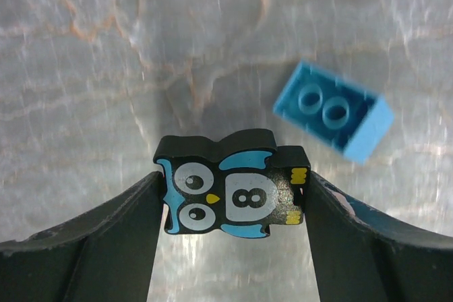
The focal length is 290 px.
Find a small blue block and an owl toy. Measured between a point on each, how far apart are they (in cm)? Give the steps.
Small blue block: at (340, 112), depth ≈ 14.4 cm
Owl toy: at (237, 177), depth ≈ 13.2 cm
Difference across the image ≈ 5.9 cm
Depth difference = 14.4 − 13.2 = 1.2 cm
Straight-line distance = √(difference across the image² + depth difference²) = √(5.9² + 1.2²) = 6.0 cm
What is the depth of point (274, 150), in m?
0.13
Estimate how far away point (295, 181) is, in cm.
13.4
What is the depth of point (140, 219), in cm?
10.8
